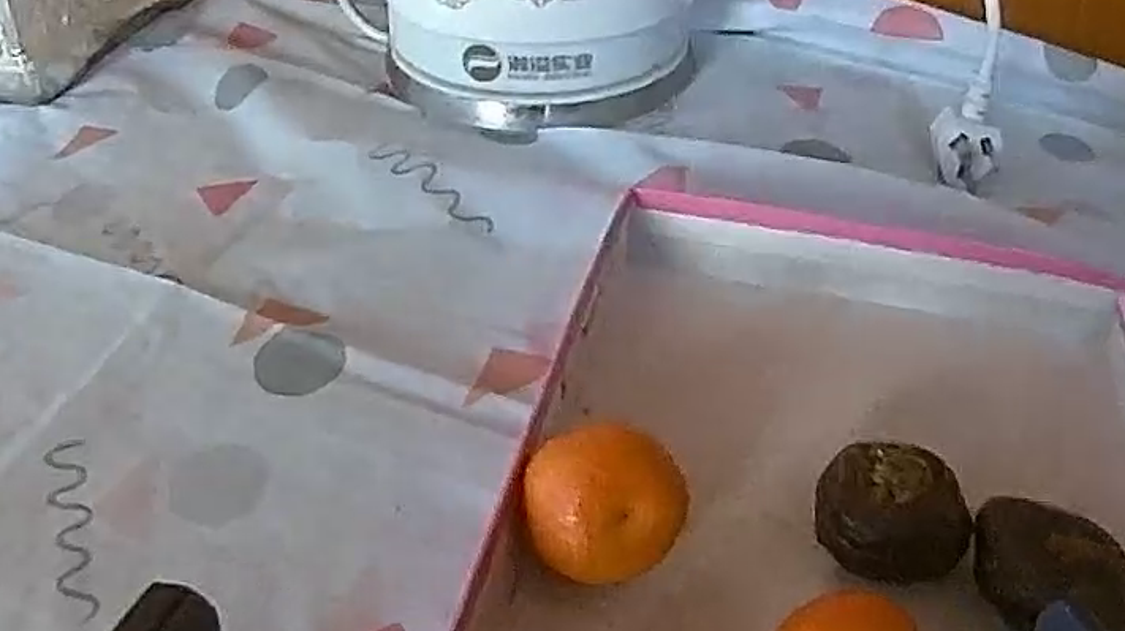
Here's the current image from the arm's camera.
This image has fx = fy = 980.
A guess about which side of the dark brown wrinkled round fruit at [891, 511] the orange fruit at [602, 497] is on turned out correct. Which side was guessed, left or right? Answer: Left.
Suppose a bug flipped the camera feed horizontally. Would the orange fruit at [602, 497] then show up to the right or left of the dark brown wrinkled round fruit at [891, 511]? Answer: Right.
With pixel columns counted from the left edge, is the pink-rimmed shallow cardboard box at [760, 339]'s column minus the centre column positive or negative? Answer: Positive.
Looking at a transparency of this image from the side where it reads correctly, is the pink-rimmed shallow cardboard box at [760, 339] to the left or right? Answer: Right.
